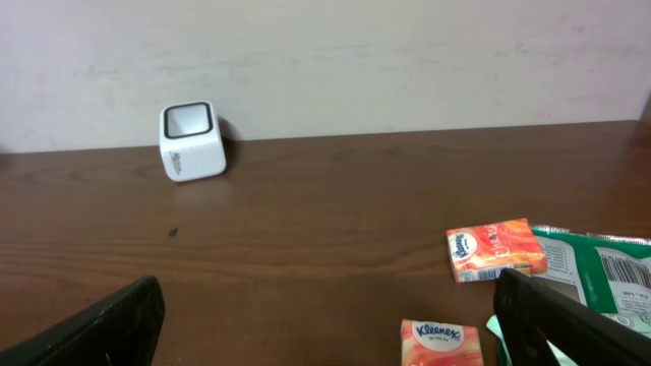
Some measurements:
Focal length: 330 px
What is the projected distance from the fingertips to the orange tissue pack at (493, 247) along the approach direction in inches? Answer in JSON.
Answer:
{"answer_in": 6.7}
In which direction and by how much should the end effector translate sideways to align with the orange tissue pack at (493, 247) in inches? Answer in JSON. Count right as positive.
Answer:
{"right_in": 5.9}
